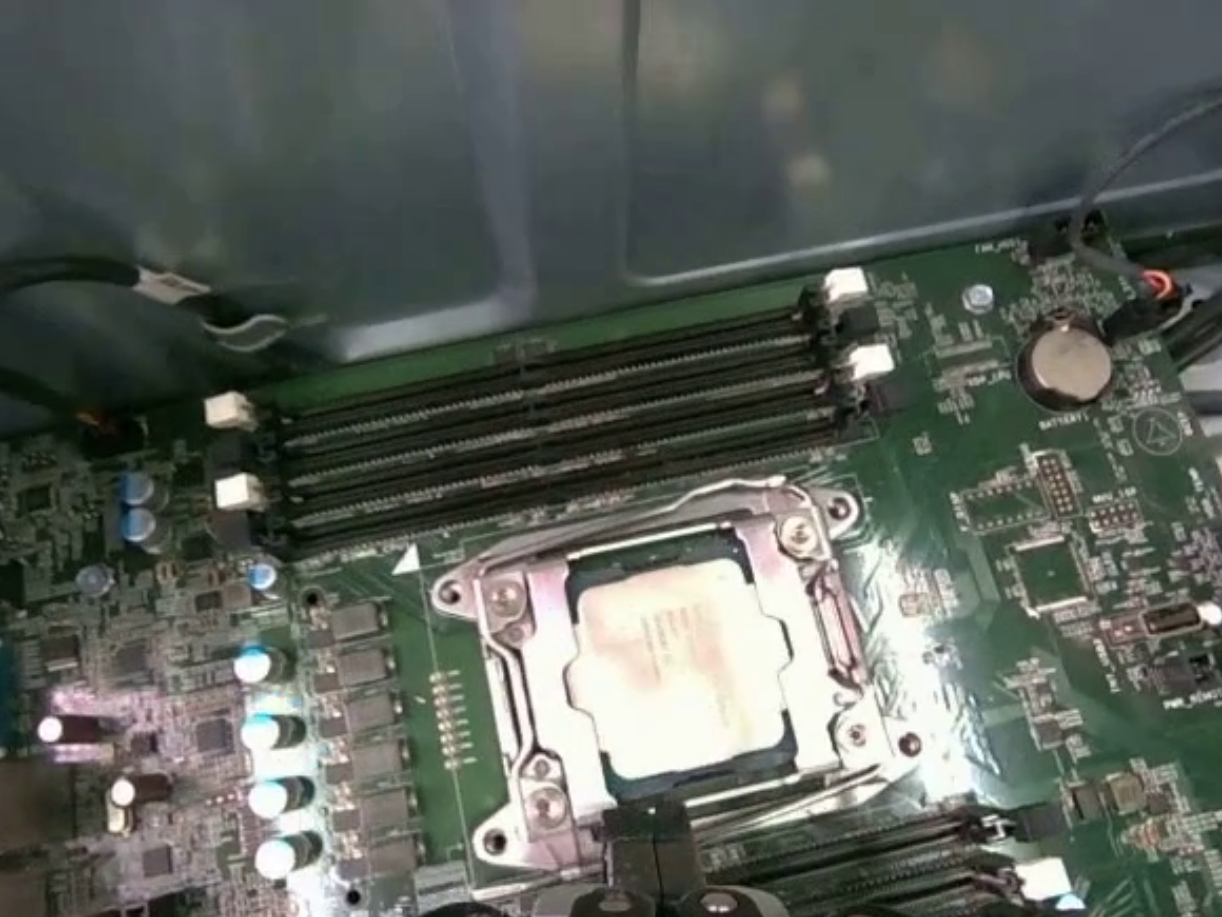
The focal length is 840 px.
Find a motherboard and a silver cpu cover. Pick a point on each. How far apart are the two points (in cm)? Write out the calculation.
Motherboard: pixel (869, 563), depth ≈ 19.8 cm
Silver cpu cover: pixel (700, 665), depth ≈ 18.4 cm
Gap in the image plane ≈ 4.7 cm
Depth gap = 19.8 − 18.4 = 1.4 cm
Distance = √(gap in the image plane² + depth gap²) = √(4.7² + 1.4²) = 4.9 cm
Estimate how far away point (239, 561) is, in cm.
18.9
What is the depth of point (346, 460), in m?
0.200
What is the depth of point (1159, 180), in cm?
21.3
